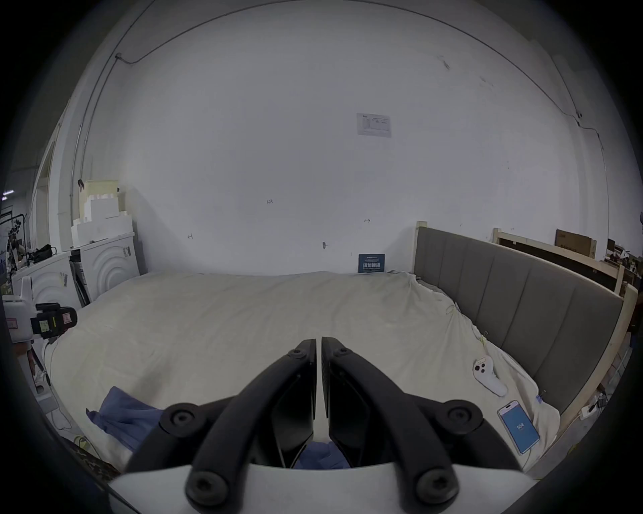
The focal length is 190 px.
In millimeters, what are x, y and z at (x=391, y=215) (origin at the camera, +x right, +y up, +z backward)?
(448, 270, -1153)

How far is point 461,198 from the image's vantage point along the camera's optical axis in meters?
1.11

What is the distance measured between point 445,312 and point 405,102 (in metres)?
1.33

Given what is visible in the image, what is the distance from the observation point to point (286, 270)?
1238mm

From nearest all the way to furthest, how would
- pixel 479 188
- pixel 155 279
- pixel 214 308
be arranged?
1. pixel 214 308
2. pixel 155 279
3. pixel 479 188

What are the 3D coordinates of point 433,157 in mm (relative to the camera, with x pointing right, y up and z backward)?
(763, 685, -1046)

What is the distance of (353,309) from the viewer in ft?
2.41

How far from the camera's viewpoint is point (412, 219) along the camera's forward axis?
115.4 cm

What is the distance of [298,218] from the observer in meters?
1.16

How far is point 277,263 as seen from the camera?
1.23 metres

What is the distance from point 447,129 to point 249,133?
4.559 feet

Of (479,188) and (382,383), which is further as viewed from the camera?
(479,188)

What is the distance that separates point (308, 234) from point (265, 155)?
58.8 cm

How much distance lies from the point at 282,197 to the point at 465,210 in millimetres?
1311

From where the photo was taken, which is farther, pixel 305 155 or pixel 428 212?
pixel 428 212

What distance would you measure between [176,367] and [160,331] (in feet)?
0.75

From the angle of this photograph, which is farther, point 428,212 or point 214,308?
point 428,212

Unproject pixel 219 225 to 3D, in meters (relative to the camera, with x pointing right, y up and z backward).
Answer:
(-0.700, 0.222, -1.168)

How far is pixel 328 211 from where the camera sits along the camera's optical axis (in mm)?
1151

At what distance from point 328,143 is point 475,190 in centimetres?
114.9

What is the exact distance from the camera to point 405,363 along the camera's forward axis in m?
0.43

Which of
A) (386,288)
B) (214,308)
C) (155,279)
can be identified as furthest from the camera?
(155,279)

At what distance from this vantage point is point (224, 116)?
97.5 centimetres
